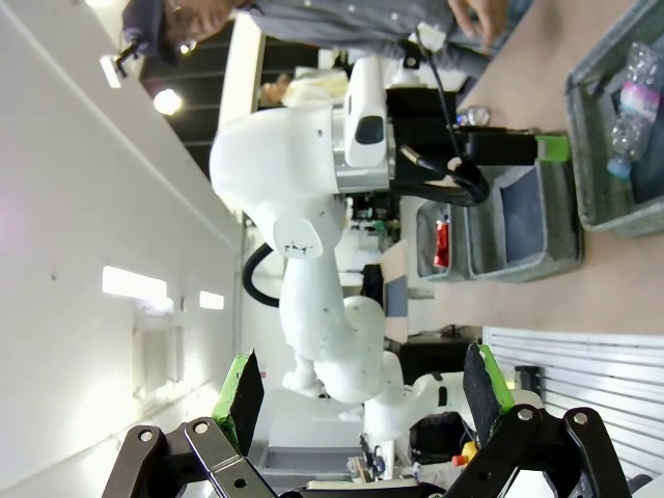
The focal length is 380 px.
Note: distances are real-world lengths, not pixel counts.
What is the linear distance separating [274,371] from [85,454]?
4206mm

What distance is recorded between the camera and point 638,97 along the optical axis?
0.292 m

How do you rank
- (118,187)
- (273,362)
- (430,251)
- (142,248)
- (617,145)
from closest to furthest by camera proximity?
(617,145) < (430,251) < (118,187) < (142,248) < (273,362)

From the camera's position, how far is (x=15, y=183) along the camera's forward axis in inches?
52.96

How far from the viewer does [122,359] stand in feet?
7.754

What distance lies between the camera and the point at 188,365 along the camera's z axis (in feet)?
12.201

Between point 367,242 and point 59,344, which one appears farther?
point 367,242

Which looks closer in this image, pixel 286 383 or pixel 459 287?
pixel 459 287

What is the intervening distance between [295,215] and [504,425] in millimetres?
310

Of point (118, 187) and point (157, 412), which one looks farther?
point (157, 412)

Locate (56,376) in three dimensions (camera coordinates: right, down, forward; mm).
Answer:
(-1457, 625, 1596)

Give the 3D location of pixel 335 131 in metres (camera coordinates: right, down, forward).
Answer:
(0.005, -0.111, 0.320)

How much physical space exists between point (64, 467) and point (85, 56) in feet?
7.740

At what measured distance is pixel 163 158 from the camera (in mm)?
3121

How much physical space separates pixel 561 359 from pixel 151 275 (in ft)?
9.855

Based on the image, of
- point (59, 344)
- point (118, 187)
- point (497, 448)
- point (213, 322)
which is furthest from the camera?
point (213, 322)

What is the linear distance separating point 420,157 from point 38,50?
83.21 inches

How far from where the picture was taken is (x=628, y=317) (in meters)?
0.383

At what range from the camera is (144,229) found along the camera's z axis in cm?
285.1

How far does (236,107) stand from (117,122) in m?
3.487

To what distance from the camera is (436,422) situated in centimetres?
274.6

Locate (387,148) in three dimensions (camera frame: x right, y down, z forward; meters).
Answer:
(0.048, -0.093, 0.314)

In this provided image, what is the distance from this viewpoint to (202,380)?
13.517ft
